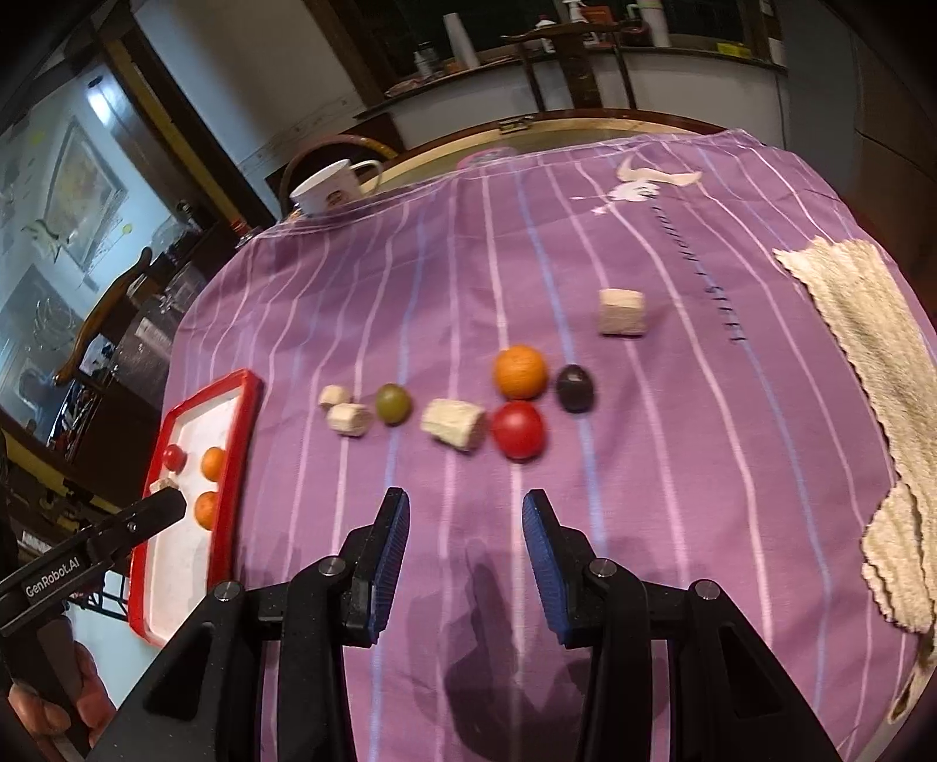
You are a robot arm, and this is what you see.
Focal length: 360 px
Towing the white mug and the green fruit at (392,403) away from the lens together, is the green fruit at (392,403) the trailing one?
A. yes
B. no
A.
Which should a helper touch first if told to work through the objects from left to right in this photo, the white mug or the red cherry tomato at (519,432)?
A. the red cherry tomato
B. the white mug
B.
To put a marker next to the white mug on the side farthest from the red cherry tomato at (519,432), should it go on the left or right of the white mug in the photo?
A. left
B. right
A.
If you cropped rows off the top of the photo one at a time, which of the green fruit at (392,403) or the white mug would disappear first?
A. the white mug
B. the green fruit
A.
